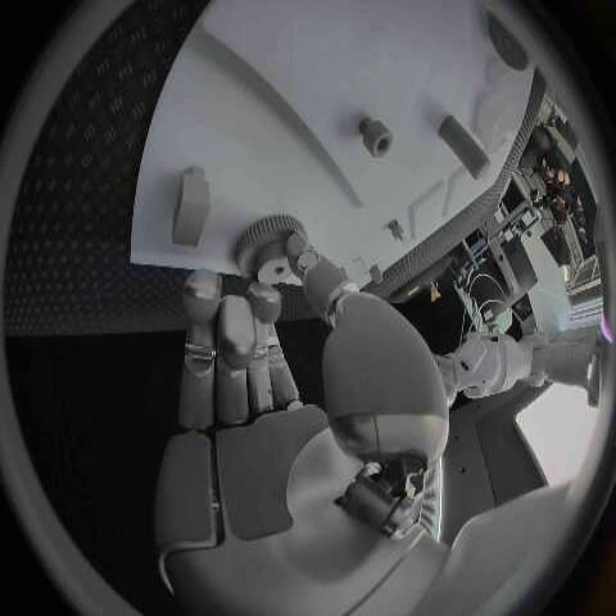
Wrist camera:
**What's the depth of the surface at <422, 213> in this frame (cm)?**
Around 18.4 centimetres

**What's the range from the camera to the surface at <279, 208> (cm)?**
Around 11.5 centimetres

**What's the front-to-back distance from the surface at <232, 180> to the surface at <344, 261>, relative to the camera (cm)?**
Around 14.8 centimetres

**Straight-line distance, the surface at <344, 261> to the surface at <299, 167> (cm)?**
Around 15.1 centimetres

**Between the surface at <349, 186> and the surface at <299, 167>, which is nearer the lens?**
The surface at <299, 167>

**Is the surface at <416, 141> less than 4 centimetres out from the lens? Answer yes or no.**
No

